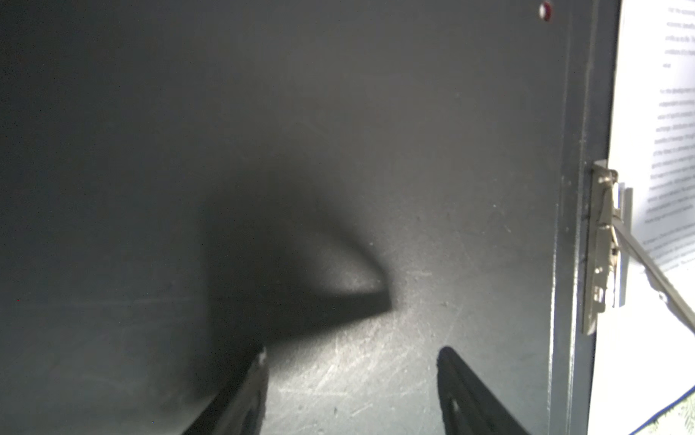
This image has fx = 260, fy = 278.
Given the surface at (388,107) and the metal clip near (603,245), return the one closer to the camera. It looks like the surface at (388,107) is nearer.
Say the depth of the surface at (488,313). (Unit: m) Approximately 0.128 m.
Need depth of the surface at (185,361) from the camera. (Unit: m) About 0.088 m from the camera.
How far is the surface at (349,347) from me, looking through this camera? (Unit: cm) Roughly 10.6 cm.
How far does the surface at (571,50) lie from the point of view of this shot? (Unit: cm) It's roughly 12.1 cm from the lens.
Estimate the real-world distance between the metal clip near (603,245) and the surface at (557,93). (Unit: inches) About 3.6 in.
